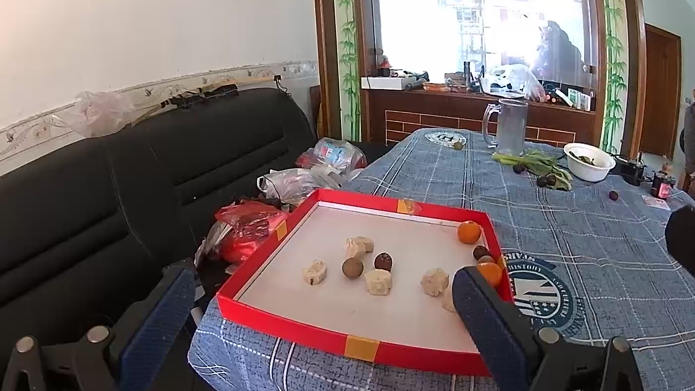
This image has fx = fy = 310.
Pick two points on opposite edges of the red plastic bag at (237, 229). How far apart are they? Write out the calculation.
Physical span ≈ 18.3 cm
Edge pixels: (220, 247), (263, 203)
Span in the image = √((263 − 220)² + (247 − 203)²) = 62 px
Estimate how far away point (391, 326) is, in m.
0.246
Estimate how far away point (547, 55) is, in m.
1.084
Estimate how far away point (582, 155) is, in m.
0.531
